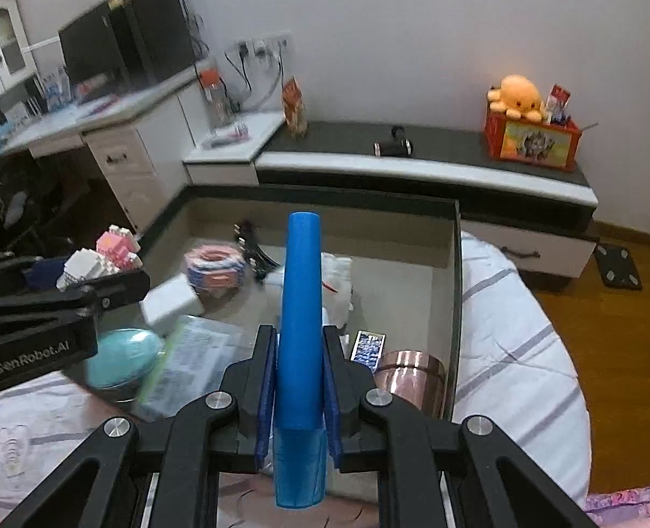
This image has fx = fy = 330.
### How far does the camera sit from the spot at x=476, y=387, in inches? Digits only.
8.2

### The spot at x=532, y=367 is how far from the camera, in inches? Digits only.
8.2

### Hey, which is nearer the camera, the spot at x=230, y=275 or the spot at x=283, y=116?
spot at x=230, y=275

